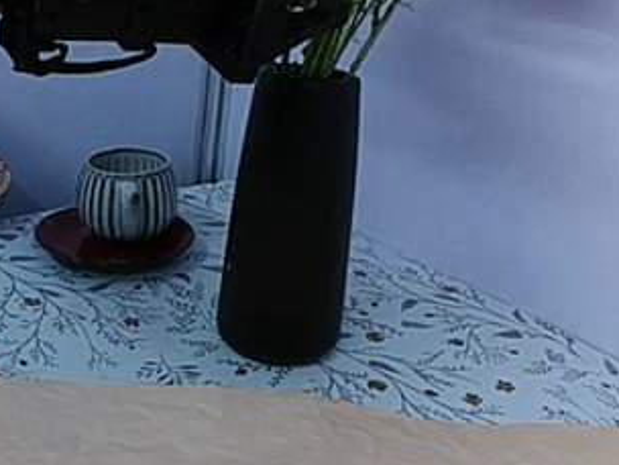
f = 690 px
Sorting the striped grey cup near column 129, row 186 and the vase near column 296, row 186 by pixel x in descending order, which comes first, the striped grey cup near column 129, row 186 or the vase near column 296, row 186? The vase
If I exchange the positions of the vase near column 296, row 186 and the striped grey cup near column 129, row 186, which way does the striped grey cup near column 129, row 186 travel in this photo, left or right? Right
